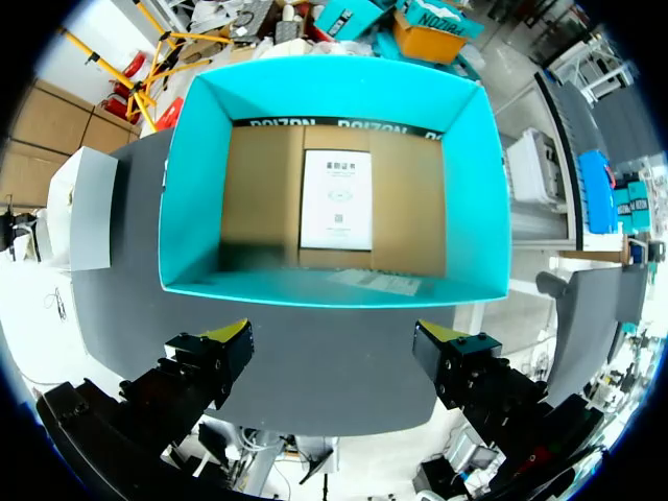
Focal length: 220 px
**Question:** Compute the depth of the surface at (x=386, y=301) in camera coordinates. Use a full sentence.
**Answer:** The z-distance from the camera to the surface at (x=386, y=301) is 20.2 cm.

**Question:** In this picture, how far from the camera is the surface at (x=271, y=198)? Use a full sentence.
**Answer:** From the lens, the surface at (x=271, y=198) is about 34.3 cm away.

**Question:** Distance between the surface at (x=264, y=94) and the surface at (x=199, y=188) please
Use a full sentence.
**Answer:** Measured point to point, the surface at (x=264, y=94) and the surface at (x=199, y=188) are 16.7 cm apart.

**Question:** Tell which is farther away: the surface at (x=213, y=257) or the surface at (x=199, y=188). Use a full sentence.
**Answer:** Of the pair the surface at (x=213, y=257) and the surface at (x=199, y=188), the one farther out is the surface at (x=213, y=257).

